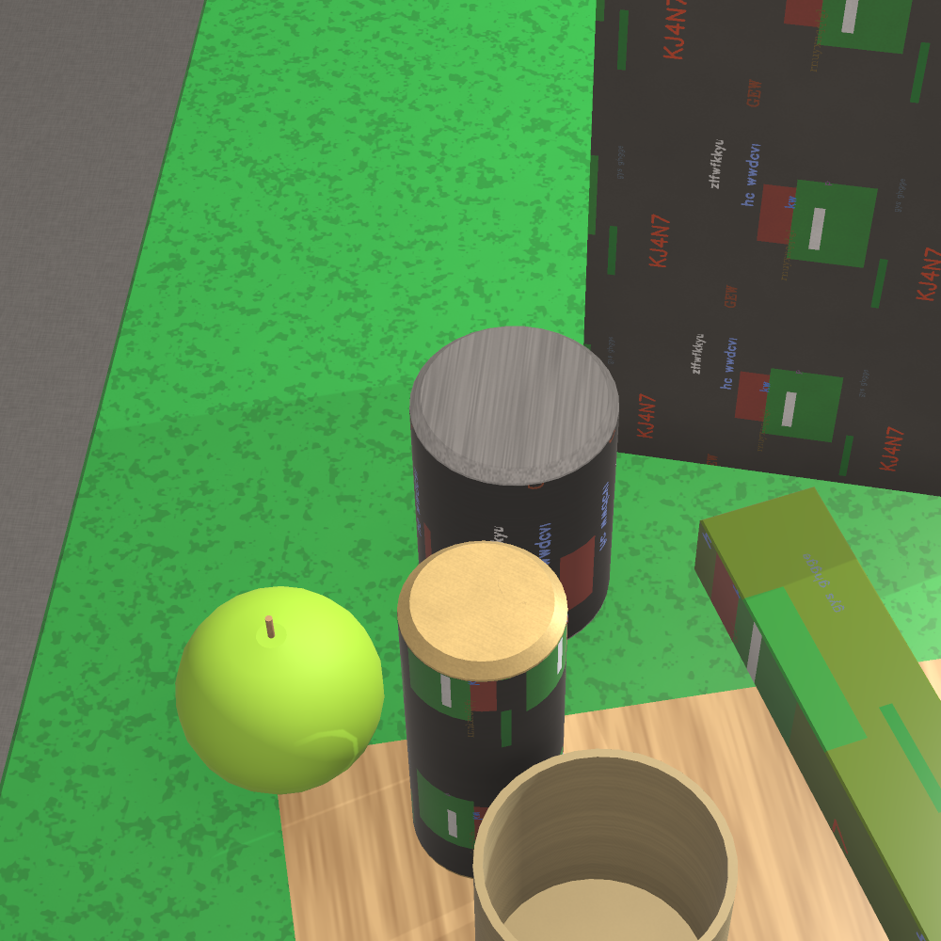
lens-to-surface at x=466, y=139 distance: 38.4 inches
the surface at x=936, y=868 observed depth: 27.2 inches
range the surface at x=473, y=764 to the can at pixel x=478, y=685: 1.8 inches
depth at the can at pixel x=478, y=685: 24.7 inches
camera range to the surface at x=390, y=215: 37.2 inches
the surface at x=473, y=764 camera distance: 26.1 inches
nearest pick (the surface at x=905, y=309, the surface at x=539, y=271): the surface at x=905, y=309
the surface at x=513, y=701 range from camera: 25.1 inches
